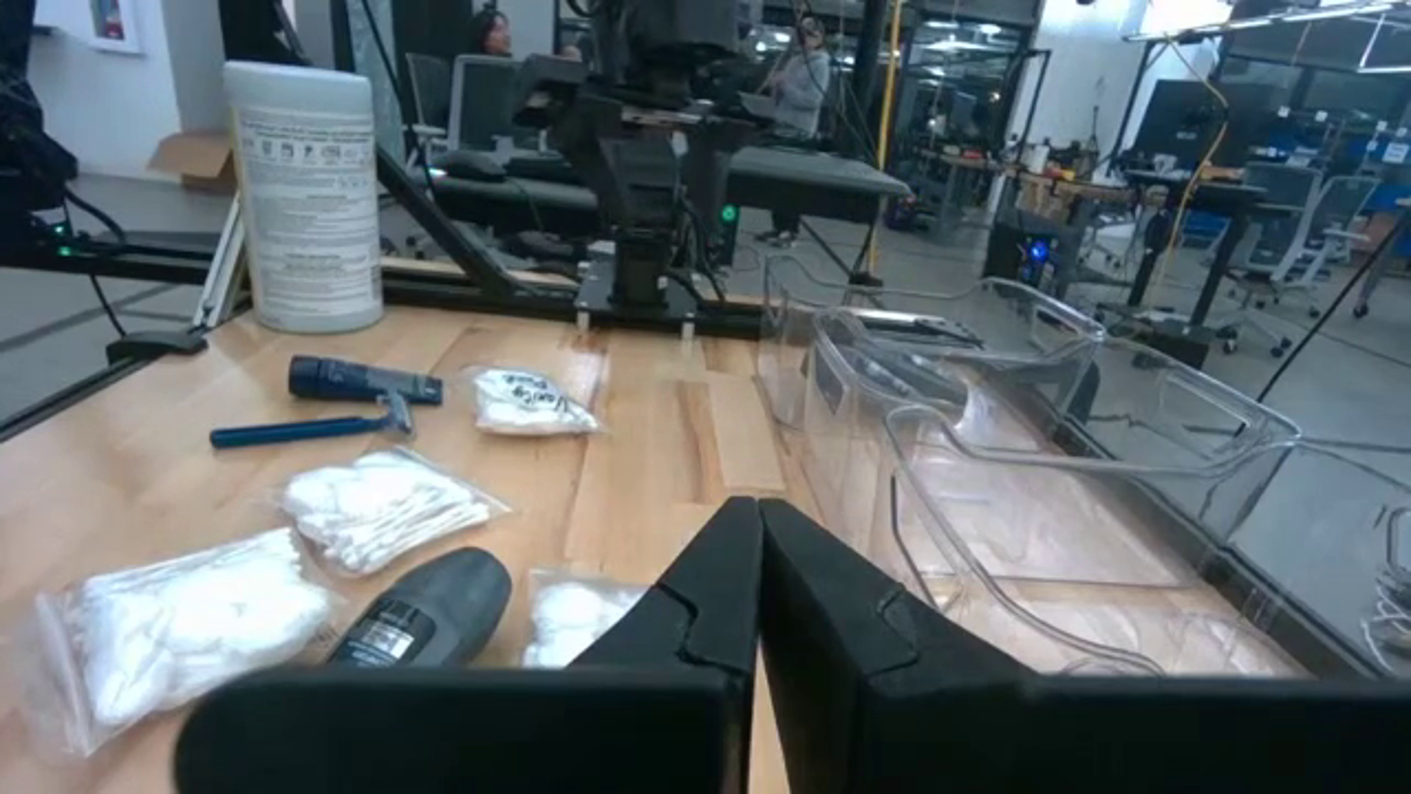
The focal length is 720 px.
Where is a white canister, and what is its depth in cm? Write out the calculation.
Pixel: (300, 109)
Edge pixels: (298, 68), (310, 332)
Apparent size = √((310 - 298)² + (332 - 68)²) = 264 px
Actual size ≈ 21.1 cm
Distance = focal length × actual size / apparent size = 720 × 21.1 / 264 = 57.5 cm
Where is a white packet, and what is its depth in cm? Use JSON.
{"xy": [369, 508], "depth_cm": 36.2}
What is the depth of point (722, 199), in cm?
48.8
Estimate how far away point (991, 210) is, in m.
5.487
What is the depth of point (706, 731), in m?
0.034
